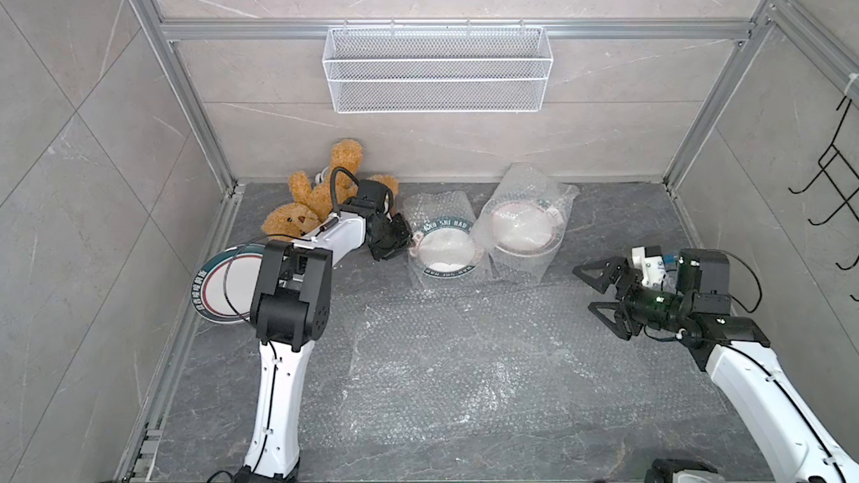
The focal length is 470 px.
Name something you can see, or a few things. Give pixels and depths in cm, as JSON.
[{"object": "white wire mesh basket", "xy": [368, 76], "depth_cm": 101.8}]
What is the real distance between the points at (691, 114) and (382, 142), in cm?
74.9
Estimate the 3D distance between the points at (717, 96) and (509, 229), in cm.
55.3
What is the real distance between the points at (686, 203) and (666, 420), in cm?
62.2
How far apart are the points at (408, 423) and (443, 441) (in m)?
0.069
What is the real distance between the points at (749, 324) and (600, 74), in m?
0.634
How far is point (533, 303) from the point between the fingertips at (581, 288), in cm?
18.9
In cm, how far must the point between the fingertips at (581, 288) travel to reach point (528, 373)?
20.8
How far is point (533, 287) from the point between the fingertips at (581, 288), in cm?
21.1
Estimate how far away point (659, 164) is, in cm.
124.6
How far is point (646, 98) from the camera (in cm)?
108.3
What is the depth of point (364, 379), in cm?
88.5
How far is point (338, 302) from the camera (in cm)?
100.2
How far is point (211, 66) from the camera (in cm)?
101.0
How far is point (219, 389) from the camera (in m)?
0.885
